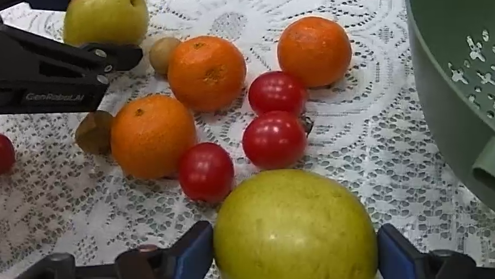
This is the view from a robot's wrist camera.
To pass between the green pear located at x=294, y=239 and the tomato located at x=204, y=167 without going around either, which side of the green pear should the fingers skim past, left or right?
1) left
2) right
1
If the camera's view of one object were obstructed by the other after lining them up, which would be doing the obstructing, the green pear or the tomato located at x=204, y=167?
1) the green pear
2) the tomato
1
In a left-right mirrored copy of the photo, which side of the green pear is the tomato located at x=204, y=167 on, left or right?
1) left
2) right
2
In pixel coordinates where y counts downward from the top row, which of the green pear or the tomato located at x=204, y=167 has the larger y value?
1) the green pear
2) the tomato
1
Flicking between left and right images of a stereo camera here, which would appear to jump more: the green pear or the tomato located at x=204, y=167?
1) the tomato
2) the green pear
2
